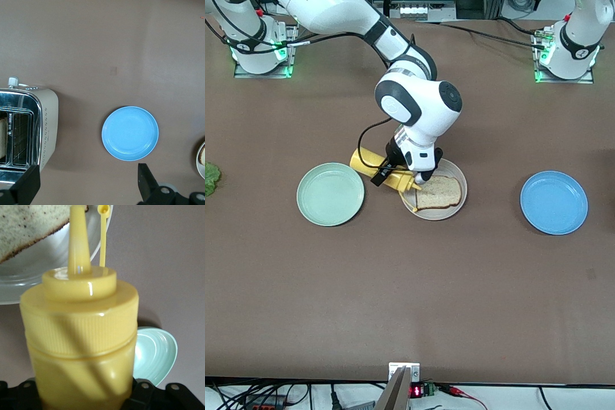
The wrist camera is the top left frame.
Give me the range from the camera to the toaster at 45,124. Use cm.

It's roughly 43.8 cm from the lens.

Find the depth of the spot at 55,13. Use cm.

About 54.1 cm.

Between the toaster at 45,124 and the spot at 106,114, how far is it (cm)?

It comes to 22.5 cm.

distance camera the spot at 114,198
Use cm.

It's 63.7 cm away.

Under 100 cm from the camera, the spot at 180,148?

yes

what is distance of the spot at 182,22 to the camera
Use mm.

About 553 mm from the camera.

